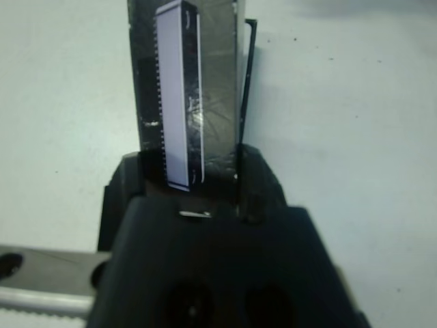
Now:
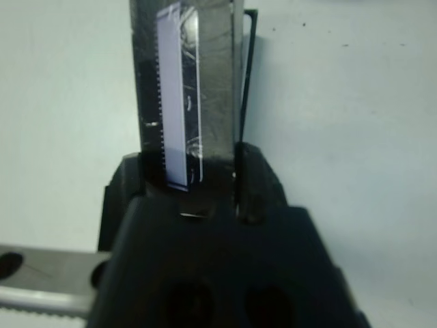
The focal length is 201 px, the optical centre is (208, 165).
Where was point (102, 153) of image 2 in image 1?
[103, 146]
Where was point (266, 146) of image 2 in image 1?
[264, 143]
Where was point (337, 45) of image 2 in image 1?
[325, 58]
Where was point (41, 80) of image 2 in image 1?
[45, 74]
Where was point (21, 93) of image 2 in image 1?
[23, 86]
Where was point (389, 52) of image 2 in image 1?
[369, 66]
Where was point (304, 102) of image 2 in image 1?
[297, 105]
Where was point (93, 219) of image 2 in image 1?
[89, 212]
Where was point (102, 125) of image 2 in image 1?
[105, 119]
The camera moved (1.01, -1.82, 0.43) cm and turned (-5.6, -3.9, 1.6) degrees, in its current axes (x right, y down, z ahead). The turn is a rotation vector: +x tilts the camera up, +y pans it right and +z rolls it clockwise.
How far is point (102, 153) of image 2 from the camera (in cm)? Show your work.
In image 1: (103, 146)
Lens distortion: small
Corrected for the turn = (103, 146) rotated by (5.6, 3.9, -1.6) degrees = (118, 130)
Parallax in y = 130 - 153 = -23 px
Pixels from centre = 130 - 165 = -35 px
Depth = (focal length × move down - pixels from centre × move ahead) / parallax = (201 × (-1.82) - (-35) × 0.43) / (-23) = (-365.82 - (-15.05)) / (-23) = -350.77 / (-23) = 15.3 cm
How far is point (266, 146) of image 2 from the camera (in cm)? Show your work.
In image 1: (264, 143)
Lens distortion: small
Corrected for the turn = (264, 143) rotated by (5.6, 3.9, -1.6) degrees = (279, 120)
Parallax in y = 120 - 146 = -26 px
Pixels from centre = 120 - 165 = -45 px
Depth = (focal length × move down - pixels from centre × move ahead) / parallax = (201 × (-1.82) - (-45) × 0.43) / (-26) = (-365.82 - (-19.35)) / (-26) = -346.47 / (-26) = 13.3 cm
